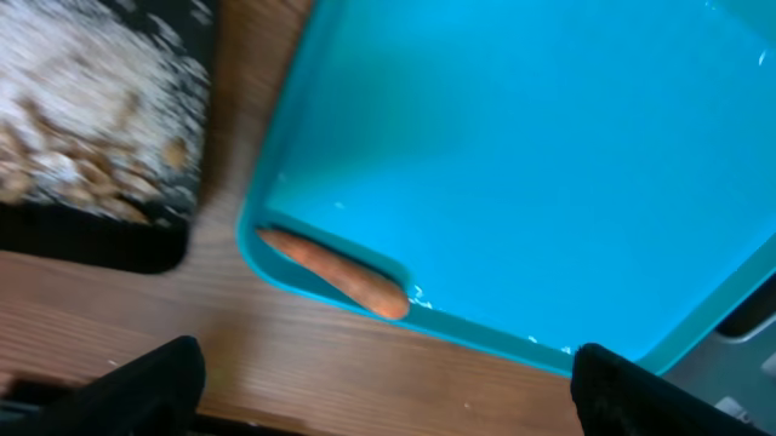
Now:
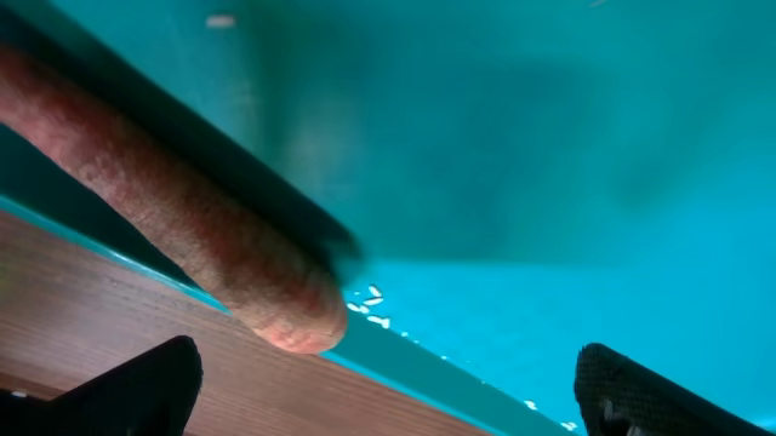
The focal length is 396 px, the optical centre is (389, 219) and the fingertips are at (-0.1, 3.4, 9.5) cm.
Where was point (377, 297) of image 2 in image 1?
[419, 290]
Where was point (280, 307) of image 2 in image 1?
[380, 294]
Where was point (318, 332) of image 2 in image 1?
[397, 304]
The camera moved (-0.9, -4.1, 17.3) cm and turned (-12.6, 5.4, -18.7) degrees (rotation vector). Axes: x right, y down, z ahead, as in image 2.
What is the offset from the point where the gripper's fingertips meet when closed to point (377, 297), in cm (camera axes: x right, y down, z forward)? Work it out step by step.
In image 1: (419, 290)
Lens distortion: small
Without the rotation = (419, 290) rotated by (12.6, -5.4, 18.7) degrees = (372, 203)
Shift in y = 203 − 297 = -94 px
Pixels from centre = 203 − 219 = -16 px
Depth = (focal length × move down − pixels from centre × move ahead) / shift = (396 × (-4.1) − (-16) × 17.3) / (-94) = (-1623.6 − (-276.8)) / (-94) = -1346.8 / (-94) = 14.3 cm
Right of the camera = (x − centre x) × depth / focal length = (377 − 389) × 14.3 / 396 = -0.4 cm
Down from the camera = (y − centre y) × depth / focal length = (297 − 219) × 14.3 / 396 = 2.8 cm
From the fingertips = (right, down, depth) − fingertips = (-0.4, 2.8, 14.3) − (-0.1, 3.4, 9.5) = (-0.3, -0.6, 4.8) cm
Is that point where the fingertips would close? no
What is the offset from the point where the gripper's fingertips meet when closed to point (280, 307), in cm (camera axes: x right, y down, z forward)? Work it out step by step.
In image 1: (380, 294)
Lens distortion: small
Without the rotation = (380, 294) rotated by (12.6, -5.4, 18.7) degrees = (334, 195)
Shift in y = 195 − 307 = -112 px
Pixels from centre = 195 − 219 = -24 px
Depth = (focal length × move down − pixels from centre × move ahead) / shift = (396 × (-4.1) − (-24) × 17.3) / (-112) = (-1623.6 − (-415.2)) / (-112) = -1208.4 / (-112) = 10.8 cm
Right of the camera = (x − centre x) × depth / focal length = (280 − 389) × 10.8 / 396 = -3.0 cm
Down from the camera = (y − centre y) × depth / focal length = (307 − 219) × 10.8 / 396 = 2.4 cm
From the fingertips = (right, down, depth) − fingertips = (-3.0, 2.4, 10.8) − (-0.1, 3.4, 9.5) = (-2.9, -1.0, 1.3) cm
Is that point where the fingertips would close? maybe
